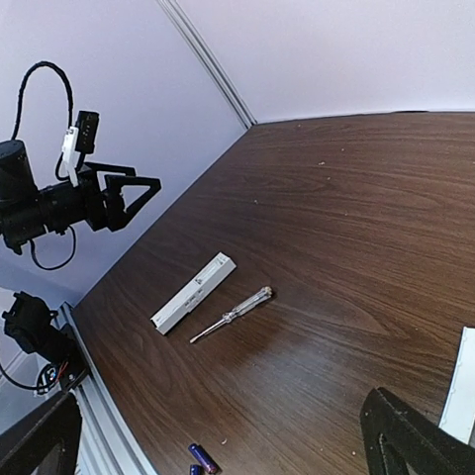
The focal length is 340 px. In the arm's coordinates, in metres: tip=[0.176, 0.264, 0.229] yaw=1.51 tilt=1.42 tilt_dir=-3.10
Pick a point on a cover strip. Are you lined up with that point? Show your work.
Cover strip: pixel (467, 382)
Going straight down, the gripper lands: below the image
Gap right in the image ≈ 0.108 m
Gap up in the image ≈ 0.058 m
Image right, in the arm's axes = (cos(yaw), sin(yaw)) = (cos(1.51), sin(1.51)) = (0.061, 0.998)
Image up, in the arm's axes = (-sin(yaw), cos(yaw)) = (-0.998, 0.061)
Move = gap right × image right + gap up × image up = 0.108 × (0.061, 0.998) + 0.058 × (-0.998, 0.061) = (-0.051, 0.111) m
Target = tip + move = (0.176, 0.264) + (-0.051, 0.111) = (0.125, 0.375) m
Distance to move = √((-0.051)² + 0.111²) = 0.122 m
Lined up (within 0.02 m)? 0.122 ≥ 0.02, so no
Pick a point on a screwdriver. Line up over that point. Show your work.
Screwdriver: pixel (232, 314)
Going straight down, the gripper lands: below the image
Gap right in the image ≈ -0.112 m
Gap up in the image ≈ 0.254 m
Image right, in the arm's axes = (cos(yaw), sin(yaw)) = (cos(1.51), sin(1.51)) = (0.061, 0.998)
Image up, in the arm's axes = (-sin(yaw), cos(yaw)) = (-0.998, 0.061)
Move = gap right × image right + gap up × image up = -0.112 × (0.061, 0.998) + 0.254 × (-0.998, 0.061) = (-0.260, -0.096) m
Target = tip + move = (0.176, 0.264) + (-0.260, -0.096) = (-0.084, 0.168) m
Distance to move = √((-0.260)² + (-0.096)²) = 0.277 m
Lined up already (within 0.02 m)? 0.277 ≥ 0.02, so no
